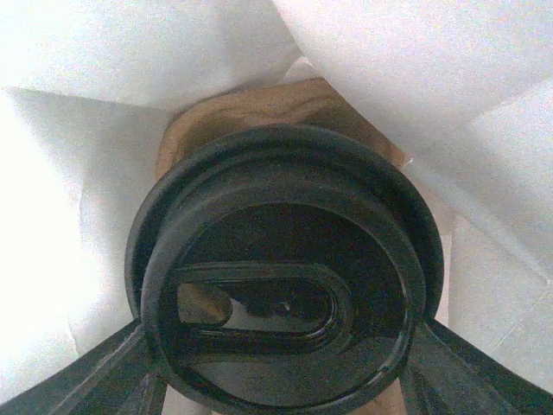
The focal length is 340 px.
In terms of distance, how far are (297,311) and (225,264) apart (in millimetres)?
23

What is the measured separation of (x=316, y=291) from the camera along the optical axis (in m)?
0.087

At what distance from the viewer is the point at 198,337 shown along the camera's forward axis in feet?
0.292

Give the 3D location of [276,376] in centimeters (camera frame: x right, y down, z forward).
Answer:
(0.1, 4.5, 9.0)

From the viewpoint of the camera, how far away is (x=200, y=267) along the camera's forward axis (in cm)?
8.3

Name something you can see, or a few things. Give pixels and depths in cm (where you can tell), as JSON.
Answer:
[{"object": "brown carrier", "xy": [259, 104]}, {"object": "black lid", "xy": [285, 294], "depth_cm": 8.7}]

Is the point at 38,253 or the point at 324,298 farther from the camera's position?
the point at 38,253

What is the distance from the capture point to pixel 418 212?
3.57 inches

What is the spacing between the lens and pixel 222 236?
8.3cm

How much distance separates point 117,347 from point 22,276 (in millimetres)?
84

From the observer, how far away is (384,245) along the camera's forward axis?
0.080 m

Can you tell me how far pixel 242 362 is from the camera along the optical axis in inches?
3.50

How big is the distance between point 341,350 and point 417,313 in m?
0.022

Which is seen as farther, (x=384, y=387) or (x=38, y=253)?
(x=38, y=253)

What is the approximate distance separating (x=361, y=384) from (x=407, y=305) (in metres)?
0.026

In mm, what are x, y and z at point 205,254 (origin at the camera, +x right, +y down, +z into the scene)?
(-17, 11, 84)

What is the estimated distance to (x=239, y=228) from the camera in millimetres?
82

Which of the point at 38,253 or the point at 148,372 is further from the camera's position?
the point at 38,253
